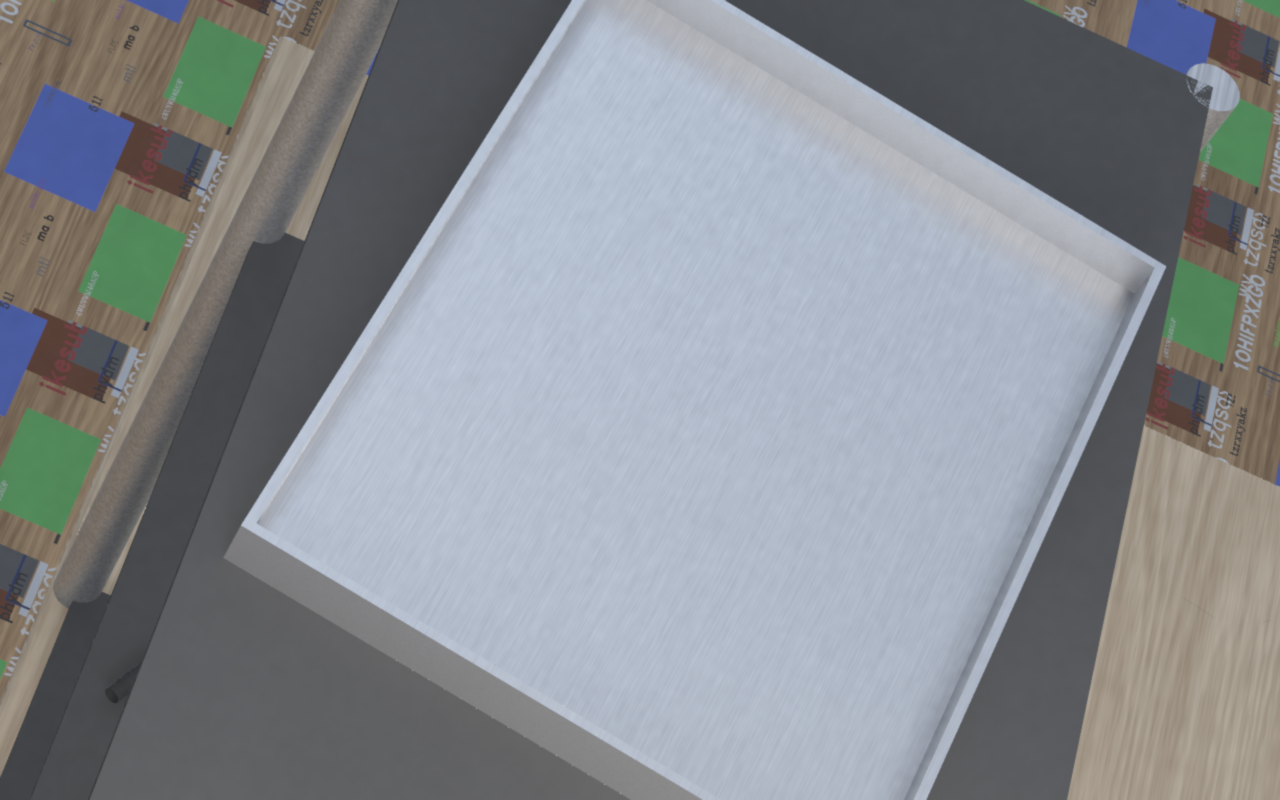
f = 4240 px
Q1. I want to know how far the surface at <1126, 546> is from the camera. In m, please. Reply in plain English.
A1. From the lens, the surface at <1126, 546> is about 2.21 meters away.

Q2. How far away does the surface at <3, 656> sit from the point where this was shot? In m, please. Reply in plain English.
A2. The picture puts the surface at <3, 656> at a depth of 2.87 meters.

Q3. how far away is the surface at <1163, 464> from the camera in this shot
In m, please. Reply in plain English.
A3. In this image, the depth of the surface at <1163, 464> is roughly 2.25 meters.

Q4. Any idea how far the surface at <153, 481> is from the surface at <1150, 267>? In m, please. Reply in plain English.
A4. The segment joining the surface at <153, 481> and the surface at <1150, 267> has a length of 0.57 meters.

Q5. how far the surface at <1126, 546> from the surface at <5, 674>
In m, please. Reply in plain English.
A5. The 3D distance between the surface at <1126, 546> and the surface at <5, 674> comes to 0.95 meters.

Q6. Tell me if the surface at <5, 674> is beyond 2 meters from the camera. Reply YES or NO.
A6. YES.

Q7. Give the depth of the surface at <1150, 267> relative to the camera. In m, please. Reply in plain English.
A7. Seen from the camera, the surface at <1150, 267> lies at a depth of 1.47 meters.

Q8. Estimate how far from the lens the surface at <153, 481> is. In m, please. Reply in plain English.
A8. The picture puts the surface at <153, 481> at a depth of 1.87 meters.

